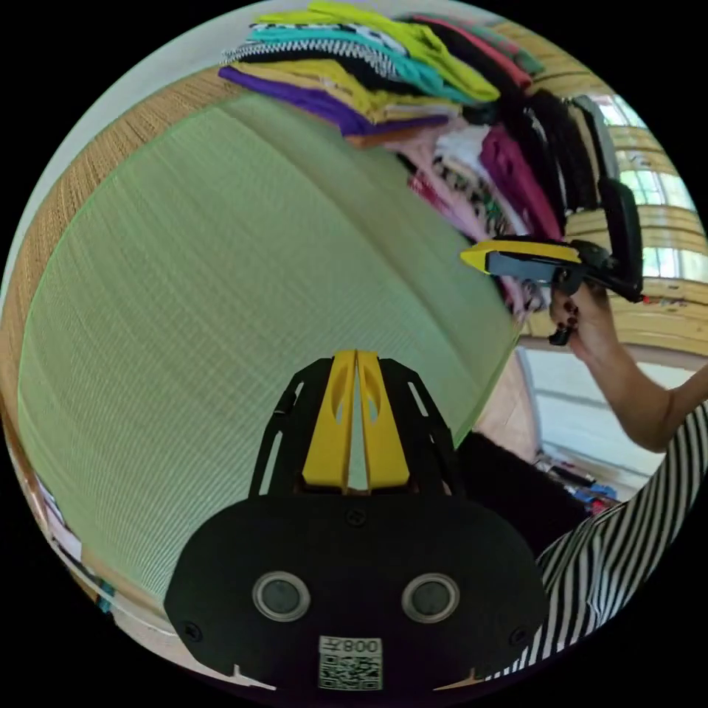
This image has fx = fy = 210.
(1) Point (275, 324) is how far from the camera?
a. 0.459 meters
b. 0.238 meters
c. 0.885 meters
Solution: b
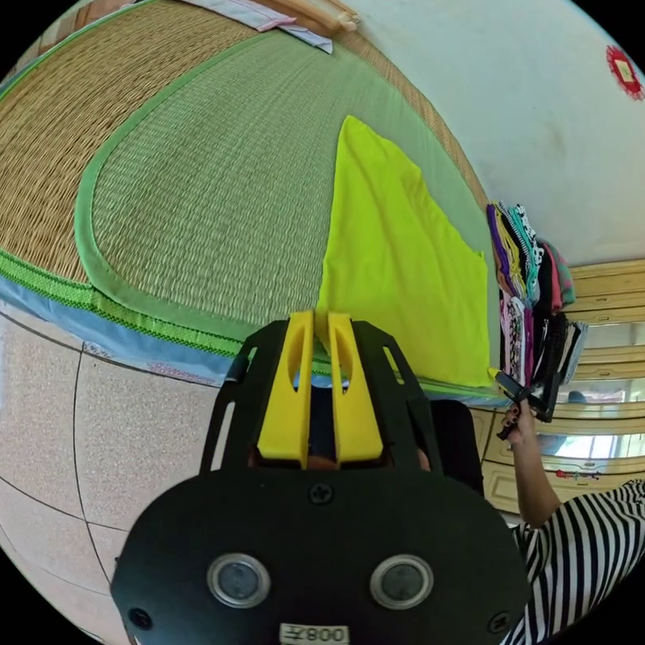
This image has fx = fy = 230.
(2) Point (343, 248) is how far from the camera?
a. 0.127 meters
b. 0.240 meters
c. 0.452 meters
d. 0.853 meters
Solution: b
